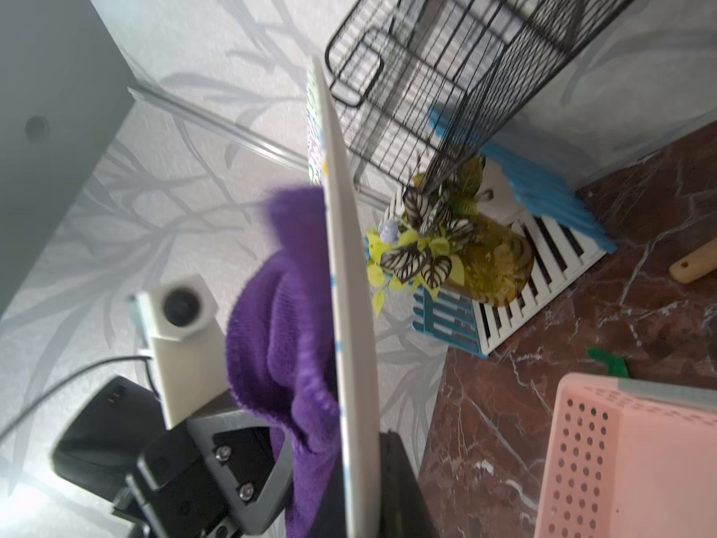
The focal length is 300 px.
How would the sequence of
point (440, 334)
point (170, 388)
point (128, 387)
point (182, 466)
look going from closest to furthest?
1. point (182, 466)
2. point (170, 388)
3. point (128, 387)
4. point (440, 334)

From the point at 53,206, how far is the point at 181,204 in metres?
0.23

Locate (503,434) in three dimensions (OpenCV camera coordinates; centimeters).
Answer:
(24.2, 25.6, 48.9)

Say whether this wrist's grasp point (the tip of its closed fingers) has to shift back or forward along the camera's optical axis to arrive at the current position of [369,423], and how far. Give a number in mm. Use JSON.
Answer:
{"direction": "back", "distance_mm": 32}

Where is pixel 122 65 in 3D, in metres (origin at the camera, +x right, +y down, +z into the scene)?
(-0.530, -0.428, 0.704)

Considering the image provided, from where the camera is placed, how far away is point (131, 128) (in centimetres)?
75.6

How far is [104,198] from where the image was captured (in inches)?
28.30

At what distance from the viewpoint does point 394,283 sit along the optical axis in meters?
0.54

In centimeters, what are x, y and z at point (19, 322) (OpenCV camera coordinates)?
(-69.3, 10.3, 64.4)

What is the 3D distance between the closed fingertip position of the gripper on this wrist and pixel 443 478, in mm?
631

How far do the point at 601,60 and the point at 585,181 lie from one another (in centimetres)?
18.9

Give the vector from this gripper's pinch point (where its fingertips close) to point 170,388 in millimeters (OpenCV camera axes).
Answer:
(-111, 12, 81)

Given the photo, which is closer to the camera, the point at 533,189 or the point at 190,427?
the point at 190,427

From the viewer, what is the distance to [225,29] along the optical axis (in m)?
0.53

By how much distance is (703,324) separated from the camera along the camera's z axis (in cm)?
29.1

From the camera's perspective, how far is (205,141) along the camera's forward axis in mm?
786

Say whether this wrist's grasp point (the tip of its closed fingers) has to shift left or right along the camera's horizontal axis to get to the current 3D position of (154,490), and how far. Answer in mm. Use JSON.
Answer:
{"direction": "left", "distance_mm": 102}

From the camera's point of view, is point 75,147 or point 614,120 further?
point 75,147

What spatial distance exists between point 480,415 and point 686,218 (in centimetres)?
41.3

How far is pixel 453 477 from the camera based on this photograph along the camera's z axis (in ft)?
1.87

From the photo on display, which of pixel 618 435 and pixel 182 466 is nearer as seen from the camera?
pixel 182 466

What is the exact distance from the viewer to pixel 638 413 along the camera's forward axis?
31.0cm

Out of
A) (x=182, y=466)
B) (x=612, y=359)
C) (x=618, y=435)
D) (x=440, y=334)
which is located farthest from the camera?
(x=440, y=334)

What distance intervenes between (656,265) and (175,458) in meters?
0.50

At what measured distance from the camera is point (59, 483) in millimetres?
615

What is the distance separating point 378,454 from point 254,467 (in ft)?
0.39

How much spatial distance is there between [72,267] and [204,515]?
769 millimetres
